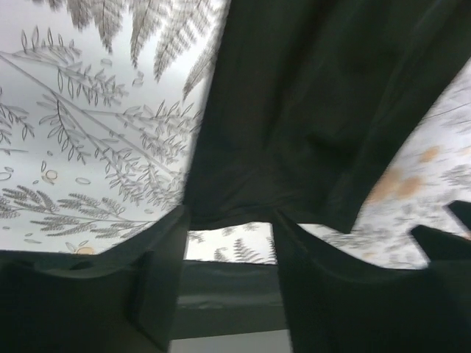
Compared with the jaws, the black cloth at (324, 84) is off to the right.
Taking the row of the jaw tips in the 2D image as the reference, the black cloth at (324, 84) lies above it.
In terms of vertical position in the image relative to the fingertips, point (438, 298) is further down.
